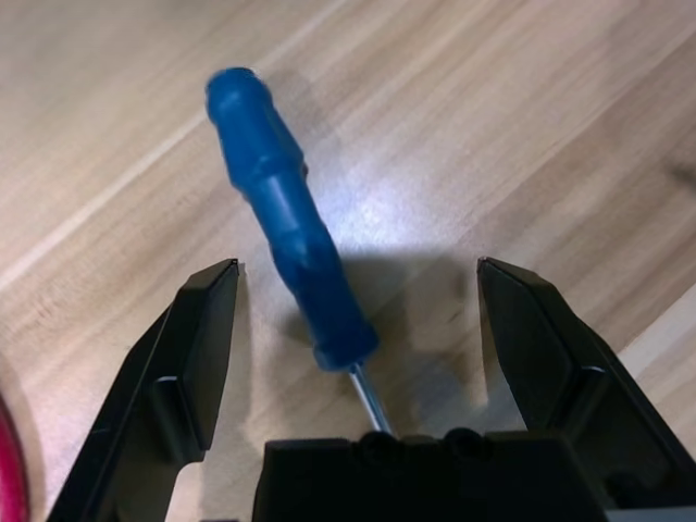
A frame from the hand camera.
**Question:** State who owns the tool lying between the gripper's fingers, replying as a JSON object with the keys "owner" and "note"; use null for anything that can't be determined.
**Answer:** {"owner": null, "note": "The photo doesn't show who owns the tool."}

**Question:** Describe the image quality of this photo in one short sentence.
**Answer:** The image is somewhat soft and blurry, with a bright patch of glare near the middle.

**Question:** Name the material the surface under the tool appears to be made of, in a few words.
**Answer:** Wood or wood-look laminate

**Question:** the spot at <72, 166> further from lens than the blue-handled screwdriver at <285, 224>
**Answer:** Yes.

